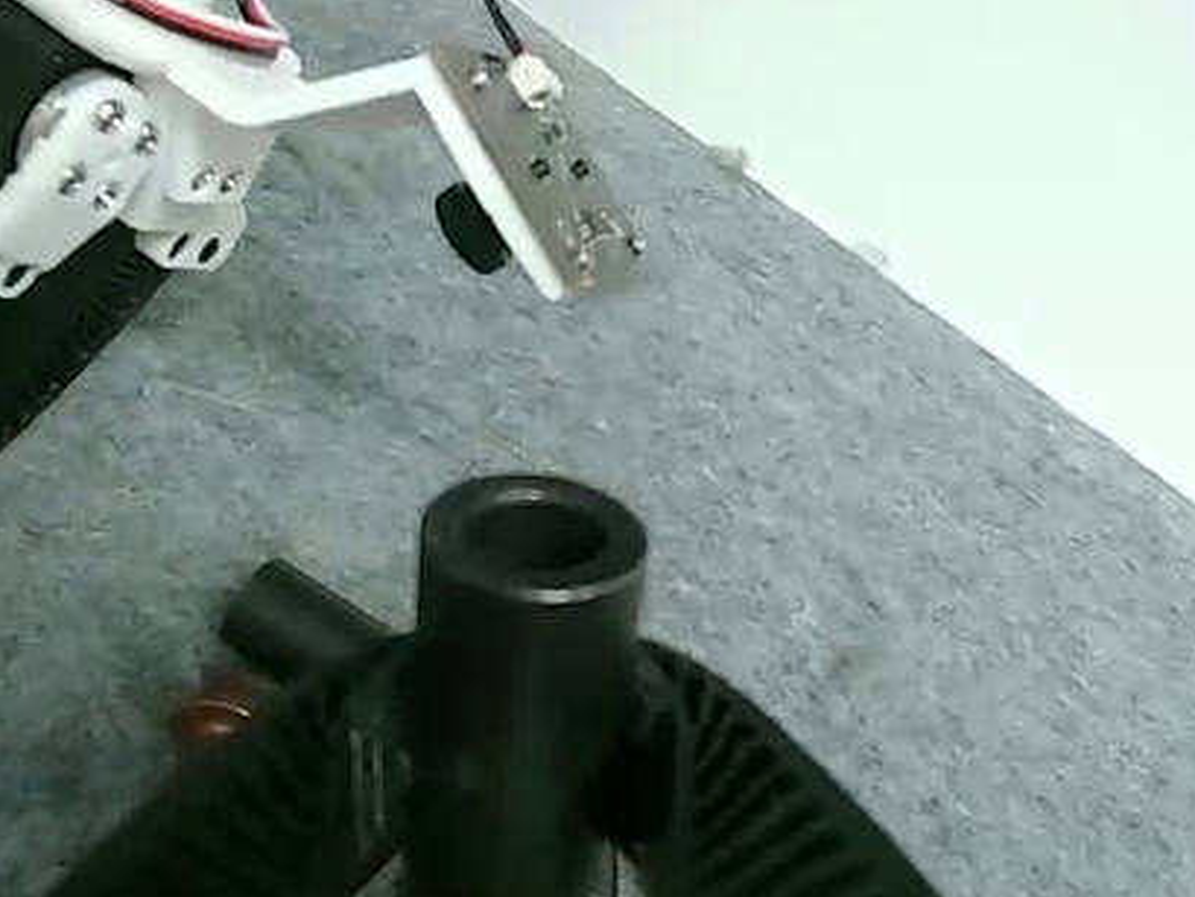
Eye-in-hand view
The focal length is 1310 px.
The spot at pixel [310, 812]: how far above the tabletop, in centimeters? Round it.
Its height is 10 cm.
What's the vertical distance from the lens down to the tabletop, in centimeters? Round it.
It's 18 cm up.
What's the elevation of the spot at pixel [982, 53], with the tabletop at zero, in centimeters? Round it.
Its height is 8 cm.
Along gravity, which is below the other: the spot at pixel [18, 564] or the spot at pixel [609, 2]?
It's the spot at pixel [18, 564].
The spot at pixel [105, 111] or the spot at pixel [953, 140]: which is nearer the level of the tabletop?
It's the spot at pixel [953, 140].
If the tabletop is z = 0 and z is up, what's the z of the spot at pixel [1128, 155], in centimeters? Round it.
Its height is 8 cm.
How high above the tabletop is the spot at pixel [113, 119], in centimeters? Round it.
Its height is 9 cm.
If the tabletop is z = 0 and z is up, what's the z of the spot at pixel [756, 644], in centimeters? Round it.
It's 0 cm up.
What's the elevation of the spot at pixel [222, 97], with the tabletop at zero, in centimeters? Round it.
It's 10 cm up.
